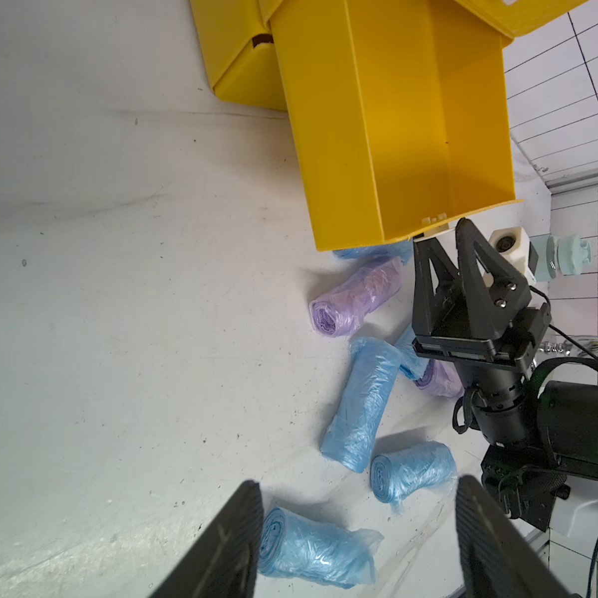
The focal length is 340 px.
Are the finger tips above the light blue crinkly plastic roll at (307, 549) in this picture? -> Yes.
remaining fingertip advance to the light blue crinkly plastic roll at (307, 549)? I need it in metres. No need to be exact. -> I'd say 0.08 metres.
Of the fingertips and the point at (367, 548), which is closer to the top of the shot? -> The fingertips are closer to the top edge than the point at (367, 548).
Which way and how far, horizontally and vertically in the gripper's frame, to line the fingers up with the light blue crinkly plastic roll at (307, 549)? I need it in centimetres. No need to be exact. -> The gripper should go 3 centimetres to the left and 18 centimetres down.
